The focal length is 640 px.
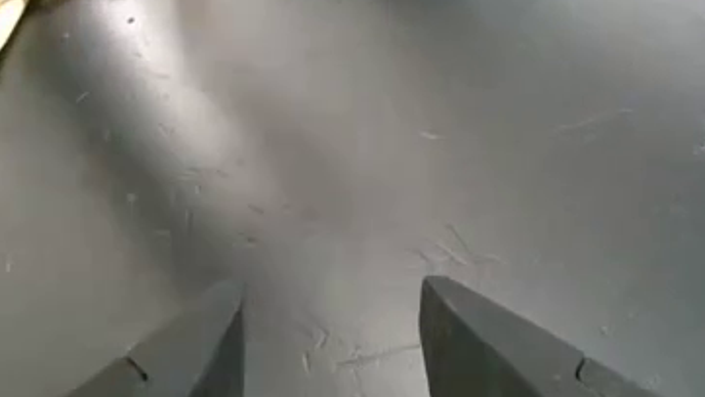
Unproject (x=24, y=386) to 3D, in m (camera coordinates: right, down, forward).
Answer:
(-0.124, 0.071, 0.226)

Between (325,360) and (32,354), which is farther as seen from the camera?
(32,354)

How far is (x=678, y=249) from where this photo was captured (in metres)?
0.210

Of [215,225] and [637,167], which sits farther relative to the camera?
[215,225]

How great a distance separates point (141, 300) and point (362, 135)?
4.44 inches

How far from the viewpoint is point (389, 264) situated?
0.228 meters

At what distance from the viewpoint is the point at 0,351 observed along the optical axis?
238mm

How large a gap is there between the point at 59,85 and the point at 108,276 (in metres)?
0.153

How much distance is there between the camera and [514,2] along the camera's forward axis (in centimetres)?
30.4

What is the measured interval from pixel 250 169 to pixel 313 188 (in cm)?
3.3

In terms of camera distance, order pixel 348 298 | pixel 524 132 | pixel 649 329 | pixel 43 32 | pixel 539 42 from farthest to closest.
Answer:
pixel 43 32
pixel 539 42
pixel 524 132
pixel 348 298
pixel 649 329

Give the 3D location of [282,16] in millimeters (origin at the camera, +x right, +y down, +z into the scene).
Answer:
(-39, -98, 340)

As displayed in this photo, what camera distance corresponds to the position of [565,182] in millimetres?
235

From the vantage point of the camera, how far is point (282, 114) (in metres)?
0.290

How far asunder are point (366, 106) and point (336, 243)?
0.073 metres

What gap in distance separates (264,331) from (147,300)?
5.3 centimetres

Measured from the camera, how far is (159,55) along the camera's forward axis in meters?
0.342

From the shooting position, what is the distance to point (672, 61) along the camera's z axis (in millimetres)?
260

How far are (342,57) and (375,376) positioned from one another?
0.161 metres

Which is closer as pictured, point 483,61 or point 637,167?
point 637,167

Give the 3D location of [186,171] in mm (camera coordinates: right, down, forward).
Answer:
(-75, -12, 280)

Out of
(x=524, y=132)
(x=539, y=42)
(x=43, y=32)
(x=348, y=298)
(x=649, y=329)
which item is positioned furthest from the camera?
(x=43, y=32)

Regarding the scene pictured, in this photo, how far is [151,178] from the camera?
282 mm
